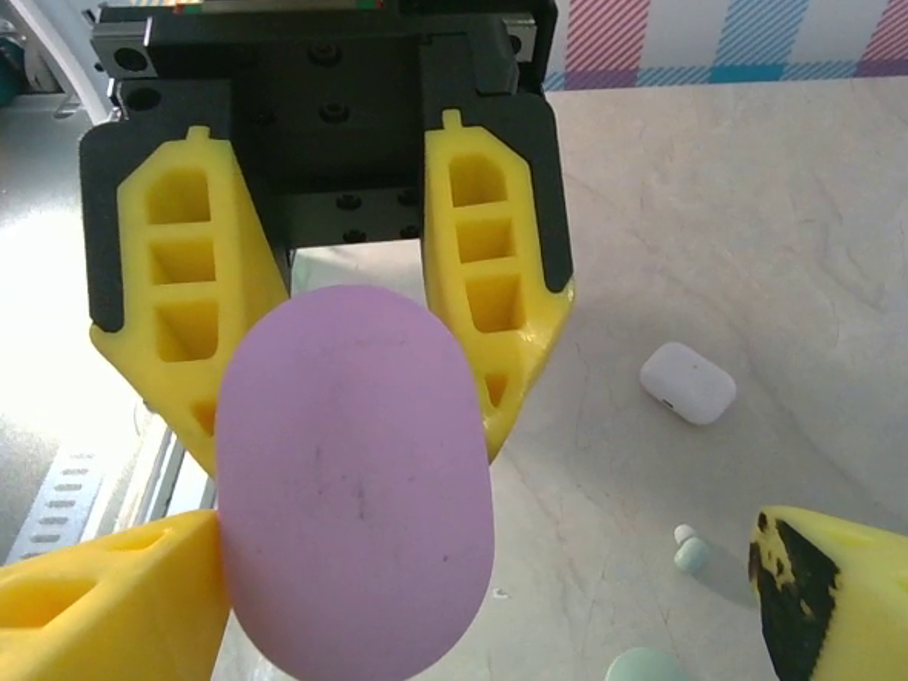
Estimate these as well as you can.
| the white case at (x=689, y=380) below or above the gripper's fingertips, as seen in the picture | above |
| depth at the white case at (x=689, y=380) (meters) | 0.40 |
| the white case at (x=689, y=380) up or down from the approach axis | down |
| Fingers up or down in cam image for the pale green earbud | down |
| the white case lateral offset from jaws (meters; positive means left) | -0.13 |
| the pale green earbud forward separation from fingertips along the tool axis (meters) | 0.18 |
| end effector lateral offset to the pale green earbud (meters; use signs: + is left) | -0.11 |
